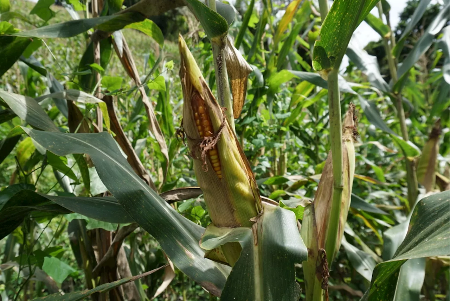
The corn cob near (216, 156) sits four hundred fifty-nine millimetres from the camera.
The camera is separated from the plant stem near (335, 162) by five hundred millimetres.
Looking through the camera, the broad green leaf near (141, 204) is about four hundred sixty-seven millimetres away.
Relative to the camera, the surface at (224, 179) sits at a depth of four hundred sixty-two millimetres.
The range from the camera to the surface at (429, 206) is four hundred ninety-five millimetres.
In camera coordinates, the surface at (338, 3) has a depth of four hundred thirty-five millimetres.
